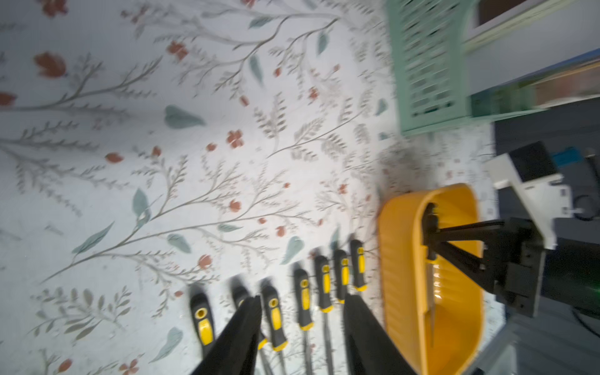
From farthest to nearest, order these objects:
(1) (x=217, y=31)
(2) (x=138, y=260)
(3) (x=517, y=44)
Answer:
(3) (x=517, y=44) > (1) (x=217, y=31) > (2) (x=138, y=260)

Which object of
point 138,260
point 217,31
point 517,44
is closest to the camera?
point 138,260

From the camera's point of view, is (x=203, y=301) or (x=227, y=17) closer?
(x=203, y=301)

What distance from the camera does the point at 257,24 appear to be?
0.207 m

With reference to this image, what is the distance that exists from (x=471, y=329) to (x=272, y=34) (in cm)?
46.4

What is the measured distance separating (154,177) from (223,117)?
7.4 cm

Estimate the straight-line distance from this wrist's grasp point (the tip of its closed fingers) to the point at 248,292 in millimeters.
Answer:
119

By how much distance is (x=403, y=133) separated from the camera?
1.018ft

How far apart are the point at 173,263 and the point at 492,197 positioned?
0.628 meters

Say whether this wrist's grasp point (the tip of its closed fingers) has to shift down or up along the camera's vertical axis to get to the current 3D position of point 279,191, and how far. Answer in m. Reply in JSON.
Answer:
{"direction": "up", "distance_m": 0.047}

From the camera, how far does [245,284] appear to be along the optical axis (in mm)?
203

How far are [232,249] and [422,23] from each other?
0.335m

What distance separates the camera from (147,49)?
164 millimetres

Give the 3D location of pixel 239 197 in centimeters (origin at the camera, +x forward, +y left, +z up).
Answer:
(20.0, 5.7, -0.9)

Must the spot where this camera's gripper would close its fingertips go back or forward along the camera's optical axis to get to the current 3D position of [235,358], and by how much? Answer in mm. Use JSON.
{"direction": "back", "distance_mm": 33}

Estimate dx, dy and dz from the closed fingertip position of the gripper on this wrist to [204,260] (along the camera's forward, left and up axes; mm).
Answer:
(90, 84, -10)

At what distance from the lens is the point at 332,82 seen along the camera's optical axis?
253 millimetres

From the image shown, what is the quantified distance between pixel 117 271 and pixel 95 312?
28 millimetres

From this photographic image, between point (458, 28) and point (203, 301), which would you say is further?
point (458, 28)

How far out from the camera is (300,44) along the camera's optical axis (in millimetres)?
230

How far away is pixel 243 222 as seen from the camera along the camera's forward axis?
0.661ft

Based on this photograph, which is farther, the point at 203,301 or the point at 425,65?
the point at 425,65

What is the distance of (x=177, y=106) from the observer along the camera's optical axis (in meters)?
0.174

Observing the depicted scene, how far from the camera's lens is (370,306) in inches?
11.33

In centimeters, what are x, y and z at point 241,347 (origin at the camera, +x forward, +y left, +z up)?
(6.8, 1.9, -4.8)

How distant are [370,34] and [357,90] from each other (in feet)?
0.256

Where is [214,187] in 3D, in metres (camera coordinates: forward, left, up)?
(0.189, 0.076, 0.000)
